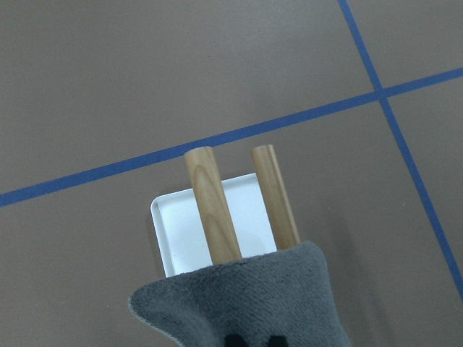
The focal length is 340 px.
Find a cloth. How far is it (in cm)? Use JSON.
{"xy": [270, 300], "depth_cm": 15.0}
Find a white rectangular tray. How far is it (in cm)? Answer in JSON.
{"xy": [182, 242], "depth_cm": 28.5}
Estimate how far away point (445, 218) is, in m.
0.337
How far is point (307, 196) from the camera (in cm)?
31.5
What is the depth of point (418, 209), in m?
0.334
